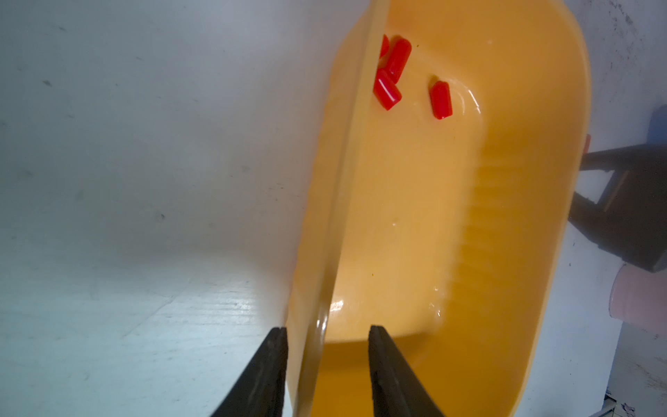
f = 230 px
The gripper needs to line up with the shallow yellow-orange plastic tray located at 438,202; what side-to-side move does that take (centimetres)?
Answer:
right: 9
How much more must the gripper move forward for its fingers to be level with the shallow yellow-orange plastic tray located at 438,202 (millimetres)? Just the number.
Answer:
104
